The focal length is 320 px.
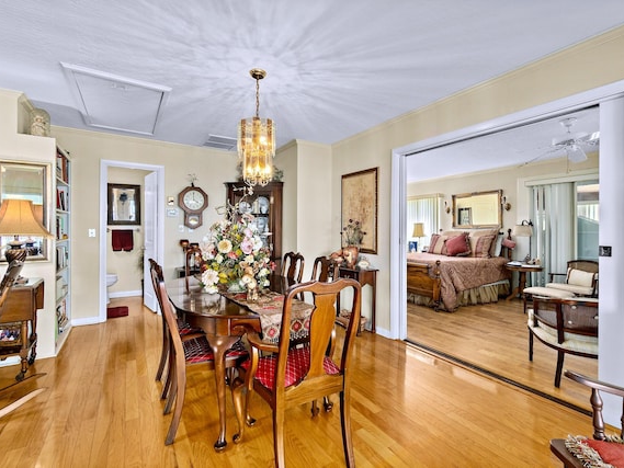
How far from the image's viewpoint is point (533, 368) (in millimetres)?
2872

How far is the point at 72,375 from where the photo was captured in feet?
9.37

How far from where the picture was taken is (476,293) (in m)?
5.31

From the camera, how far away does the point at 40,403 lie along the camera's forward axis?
94.4 inches

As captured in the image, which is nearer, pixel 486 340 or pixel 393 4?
pixel 393 4

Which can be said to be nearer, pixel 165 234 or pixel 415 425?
pixel 415 425

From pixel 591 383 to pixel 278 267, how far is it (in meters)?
4.20

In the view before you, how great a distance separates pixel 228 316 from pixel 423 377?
1.86 metres

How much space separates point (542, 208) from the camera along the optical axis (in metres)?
5.50

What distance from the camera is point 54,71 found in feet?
9.00

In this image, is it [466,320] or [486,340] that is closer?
[486,340]

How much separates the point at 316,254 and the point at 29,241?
10.6 feet

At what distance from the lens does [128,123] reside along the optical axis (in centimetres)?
394

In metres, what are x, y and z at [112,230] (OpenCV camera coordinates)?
(-3.67, -0.06, 6.06)

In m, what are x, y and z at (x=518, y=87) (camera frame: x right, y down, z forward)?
(1.66, -1.18, 2.53)

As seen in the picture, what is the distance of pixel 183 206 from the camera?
4.89 metres

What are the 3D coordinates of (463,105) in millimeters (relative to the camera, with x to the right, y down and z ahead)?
(1406, -1189, 2945)

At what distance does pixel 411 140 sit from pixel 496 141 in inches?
73.3

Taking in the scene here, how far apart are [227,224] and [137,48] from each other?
141 cm

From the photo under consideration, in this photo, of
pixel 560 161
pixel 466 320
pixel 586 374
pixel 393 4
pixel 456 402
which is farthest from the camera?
pixel 560 161

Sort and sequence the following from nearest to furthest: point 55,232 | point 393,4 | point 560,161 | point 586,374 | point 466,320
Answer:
point 393,4, point 586,374, point 55,232, point 466,320, point 560,161

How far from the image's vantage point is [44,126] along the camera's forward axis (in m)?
3.35

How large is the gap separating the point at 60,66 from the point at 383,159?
3.17 m
